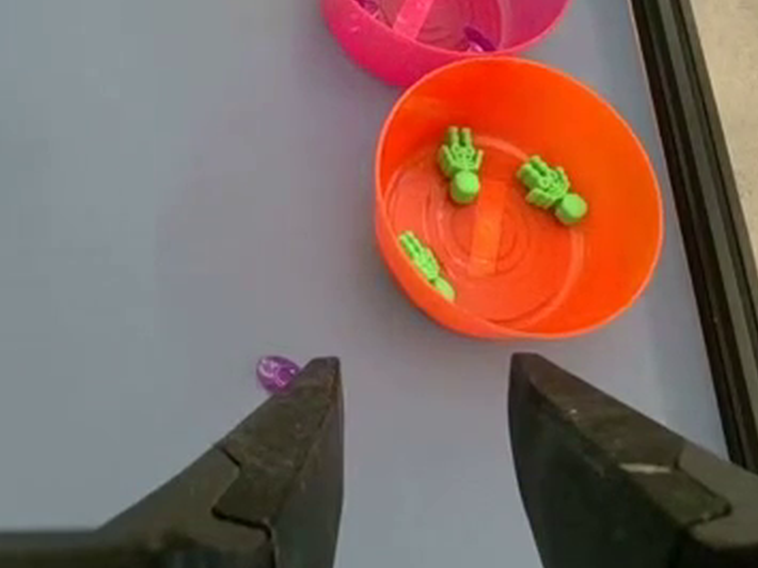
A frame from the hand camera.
If the image were mirrored left to right before planning, on which side, left or right, would the orange bowl at (545, 278) appear? Format: JSON
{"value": "left"}

Suppose the robot wants the orange bowl at (545, 278) to leave its view as fast as possible. Should it rotate the camera right or left? Format: JSON
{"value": "left"}

